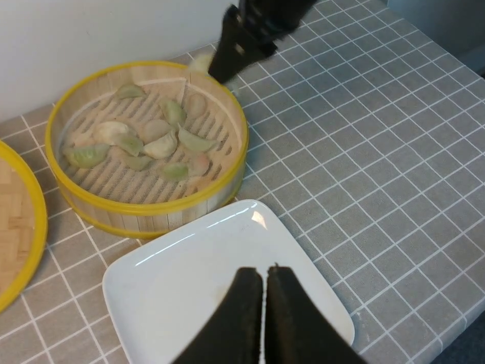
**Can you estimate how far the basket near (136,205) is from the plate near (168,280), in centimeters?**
~9.8cm

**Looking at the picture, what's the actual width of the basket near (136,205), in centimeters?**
~25.6cm

